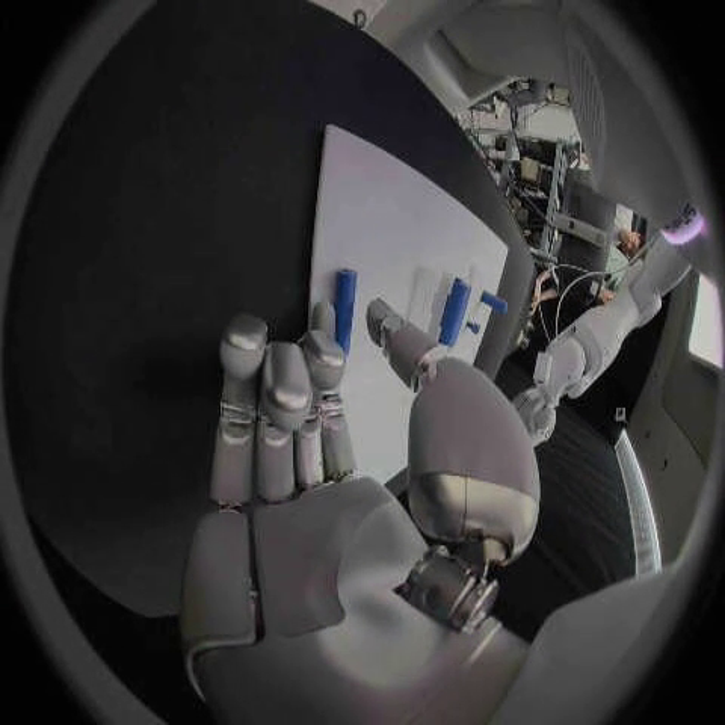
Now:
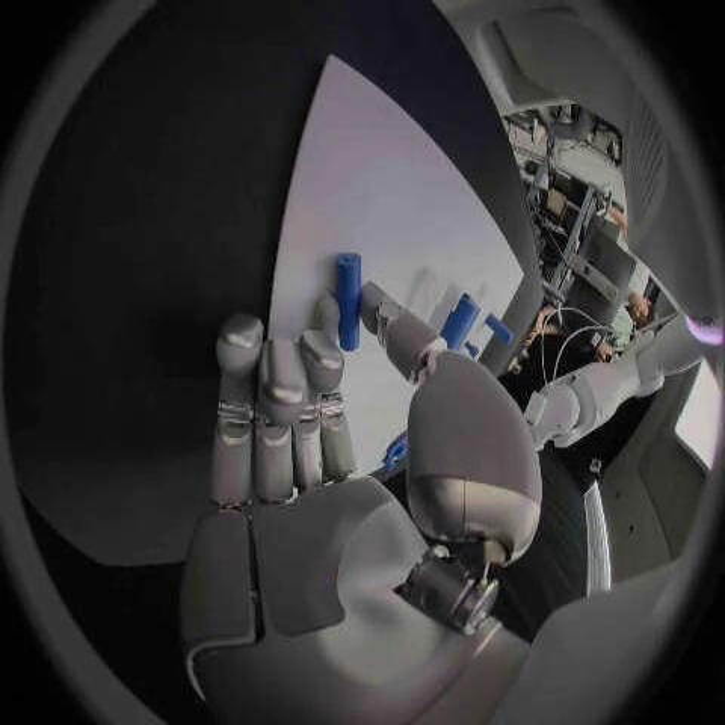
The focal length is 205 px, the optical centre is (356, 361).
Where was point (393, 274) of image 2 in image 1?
[398, 277]
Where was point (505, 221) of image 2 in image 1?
[481, 209]
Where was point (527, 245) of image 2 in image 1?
[506, 223]
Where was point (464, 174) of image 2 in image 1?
[440, 184]
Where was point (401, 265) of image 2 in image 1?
[403, 268]
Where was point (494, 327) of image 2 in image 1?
[491, 302]
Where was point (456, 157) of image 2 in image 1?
[432, 174]
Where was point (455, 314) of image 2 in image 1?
[451, 297]
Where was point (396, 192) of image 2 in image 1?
[392, 215]
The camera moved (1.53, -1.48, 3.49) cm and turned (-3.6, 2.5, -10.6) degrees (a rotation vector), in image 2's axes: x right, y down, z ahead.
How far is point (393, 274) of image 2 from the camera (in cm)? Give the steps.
In image 1: (398, 277)
Lens distortion: too large to triangulate
Depth by eye ≈ 13.6 cm
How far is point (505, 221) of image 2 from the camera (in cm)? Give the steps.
In image 1: (481, 209)
Lens distortion: too large to triangulate
Depth by eye ≈ 16.6 cm
